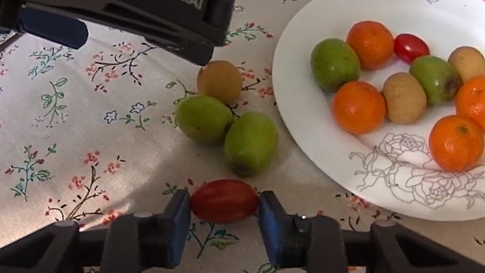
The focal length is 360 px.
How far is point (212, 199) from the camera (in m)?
0.140
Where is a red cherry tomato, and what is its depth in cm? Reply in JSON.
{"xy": [224, 207], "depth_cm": 13.8}
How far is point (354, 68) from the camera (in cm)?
20.2
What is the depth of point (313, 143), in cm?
19.2
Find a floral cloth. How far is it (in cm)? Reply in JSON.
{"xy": [110, 99], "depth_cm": 24.6}
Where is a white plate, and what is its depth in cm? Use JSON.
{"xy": [412, 2], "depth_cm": 25.1}
